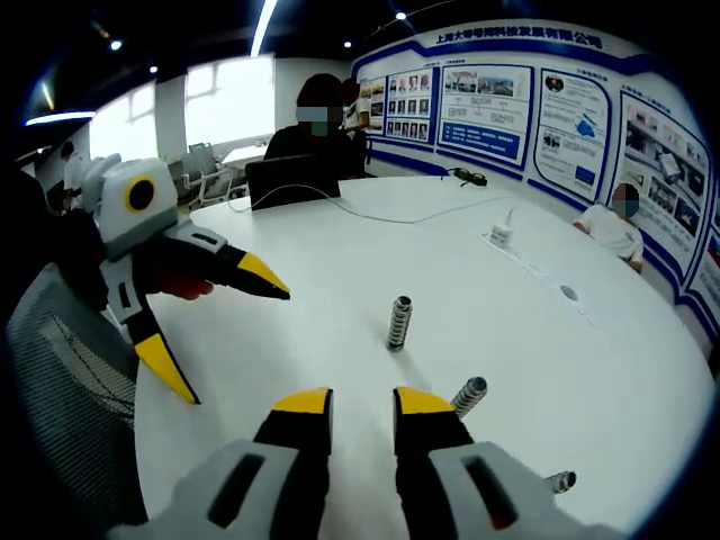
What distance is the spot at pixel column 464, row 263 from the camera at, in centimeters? 34.4 centimeters.
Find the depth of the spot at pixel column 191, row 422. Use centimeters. 13.1 centimeters.
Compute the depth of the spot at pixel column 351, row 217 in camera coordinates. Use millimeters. 468 millimeters.
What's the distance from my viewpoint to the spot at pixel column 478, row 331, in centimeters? 23.3 centimeters.
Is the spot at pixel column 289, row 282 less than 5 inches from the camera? No.
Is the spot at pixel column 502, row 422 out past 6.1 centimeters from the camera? Yes.
